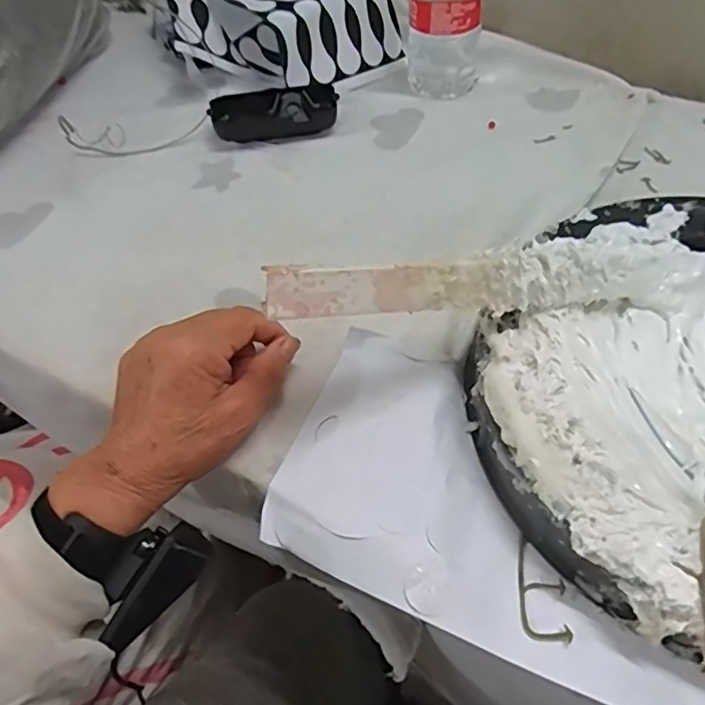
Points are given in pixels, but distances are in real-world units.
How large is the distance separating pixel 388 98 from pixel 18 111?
0.336 m

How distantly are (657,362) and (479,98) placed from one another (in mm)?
336

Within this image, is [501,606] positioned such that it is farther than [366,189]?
No

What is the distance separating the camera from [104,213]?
0.464 meters

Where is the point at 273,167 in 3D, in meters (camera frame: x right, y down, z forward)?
(-0.066, -0.156, 0.493)

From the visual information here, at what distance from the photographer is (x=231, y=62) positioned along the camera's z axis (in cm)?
57.3

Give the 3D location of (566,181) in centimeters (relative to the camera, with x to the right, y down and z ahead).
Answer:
(16.8, -13.4, 46.0)

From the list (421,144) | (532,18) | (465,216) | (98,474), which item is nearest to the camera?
(98,474)

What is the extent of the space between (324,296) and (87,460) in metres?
0.156

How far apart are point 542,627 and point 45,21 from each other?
2.026 ft

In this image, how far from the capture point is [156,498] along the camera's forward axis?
0.311m

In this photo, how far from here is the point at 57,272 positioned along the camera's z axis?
0.429 metres

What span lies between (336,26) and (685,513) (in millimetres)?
500

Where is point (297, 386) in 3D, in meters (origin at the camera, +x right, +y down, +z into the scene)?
(-0.034, 0.021, 0.363)

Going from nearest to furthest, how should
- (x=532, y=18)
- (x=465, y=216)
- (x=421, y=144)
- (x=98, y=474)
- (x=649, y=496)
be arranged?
1. (x=649, y=496)
2. (x=98, y=474)
3. (x=465, y=216)
4. (x=421, y=144)
5. (x=532, y=18)

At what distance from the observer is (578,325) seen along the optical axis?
0.333m

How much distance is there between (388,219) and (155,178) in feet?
0.659

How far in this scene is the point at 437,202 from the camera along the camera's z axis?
1.521 ft

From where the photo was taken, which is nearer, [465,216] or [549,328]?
[549,328]

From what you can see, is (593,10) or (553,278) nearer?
(553,278)

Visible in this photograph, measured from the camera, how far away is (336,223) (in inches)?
17.94

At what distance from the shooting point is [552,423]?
0.286 metres

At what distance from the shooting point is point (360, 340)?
36.8 cm
